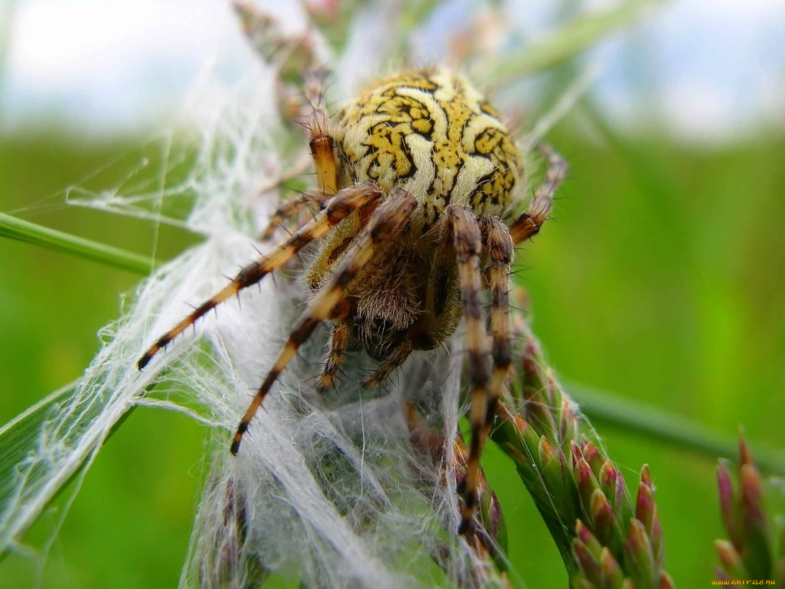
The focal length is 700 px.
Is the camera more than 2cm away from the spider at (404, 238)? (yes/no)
Yes.
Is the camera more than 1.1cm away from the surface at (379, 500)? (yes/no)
Yes.
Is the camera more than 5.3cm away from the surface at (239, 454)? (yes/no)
No.
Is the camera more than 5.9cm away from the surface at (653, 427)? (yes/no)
No.
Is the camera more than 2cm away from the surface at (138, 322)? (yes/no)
Yes.
